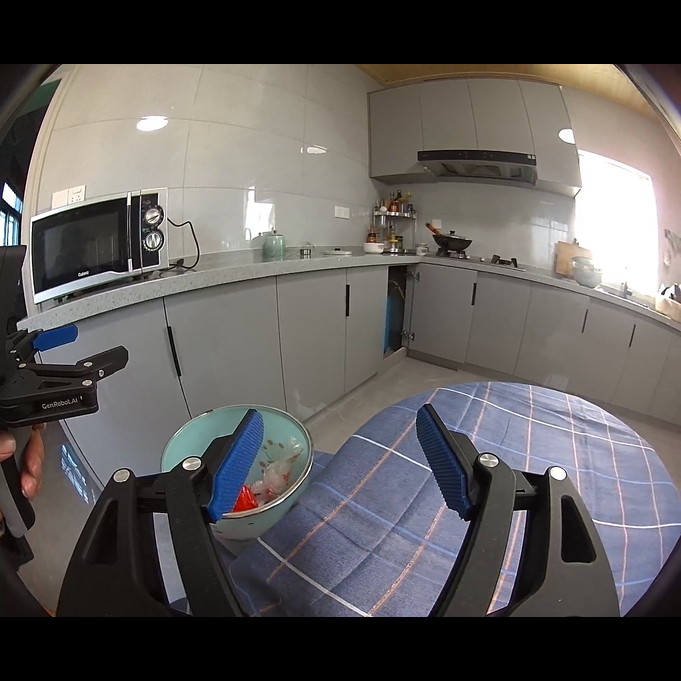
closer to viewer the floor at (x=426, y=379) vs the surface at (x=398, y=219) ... The floor at (x=426, y=379)
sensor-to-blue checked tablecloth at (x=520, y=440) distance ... 0.30 metres
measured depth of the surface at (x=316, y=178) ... 1.56 metres
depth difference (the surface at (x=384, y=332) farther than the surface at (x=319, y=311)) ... 0.51 metres
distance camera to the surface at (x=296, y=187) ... 1.47 metres
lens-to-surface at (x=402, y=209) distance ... 2.08 metres
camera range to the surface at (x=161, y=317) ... 0.58 metres
